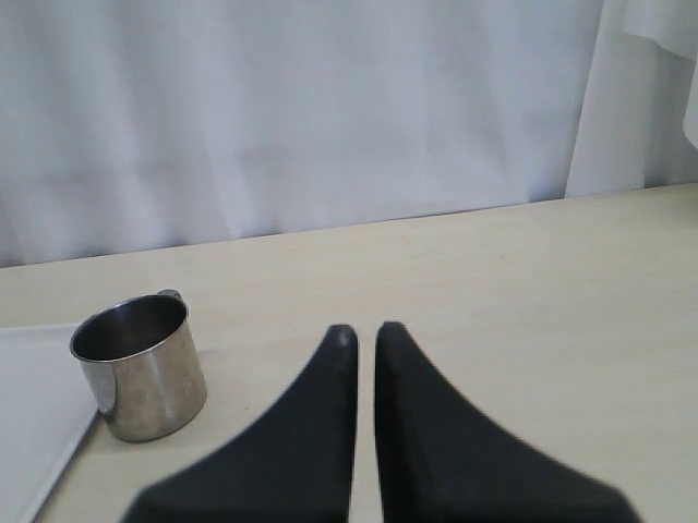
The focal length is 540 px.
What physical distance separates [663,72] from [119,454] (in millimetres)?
718

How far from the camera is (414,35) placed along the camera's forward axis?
619 millimetres

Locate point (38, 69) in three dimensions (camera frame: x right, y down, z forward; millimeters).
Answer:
(-343, -189, 601)

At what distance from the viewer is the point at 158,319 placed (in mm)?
445

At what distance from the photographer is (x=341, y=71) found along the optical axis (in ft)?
2.066

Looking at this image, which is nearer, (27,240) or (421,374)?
(421,374)

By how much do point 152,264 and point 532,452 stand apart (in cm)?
66.8

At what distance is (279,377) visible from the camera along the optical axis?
1.498ft

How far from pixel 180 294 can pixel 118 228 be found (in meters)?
0.172

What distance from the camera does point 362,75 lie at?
634mm

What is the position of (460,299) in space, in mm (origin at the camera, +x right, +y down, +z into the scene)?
(113, 59, 537)

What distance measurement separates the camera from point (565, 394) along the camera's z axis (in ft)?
1.335

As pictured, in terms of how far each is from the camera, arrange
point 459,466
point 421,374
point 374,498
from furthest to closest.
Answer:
point 374,498 → point 421,374 → point 459,466

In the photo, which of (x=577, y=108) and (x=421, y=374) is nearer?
(x=421, y=374)

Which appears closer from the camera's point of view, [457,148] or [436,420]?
[436,420]

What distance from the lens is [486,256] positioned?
0.612 m

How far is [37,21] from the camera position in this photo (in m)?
0.578

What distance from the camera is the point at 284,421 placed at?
0.076 metres

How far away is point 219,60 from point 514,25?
34.0cm

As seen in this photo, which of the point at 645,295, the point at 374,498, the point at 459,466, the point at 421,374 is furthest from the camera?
the point at 645,295

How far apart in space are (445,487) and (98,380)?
37.6 cm

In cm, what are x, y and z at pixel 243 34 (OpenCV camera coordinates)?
(-11.6, -22.8, 60.1)

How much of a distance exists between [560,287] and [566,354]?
4.28 inches
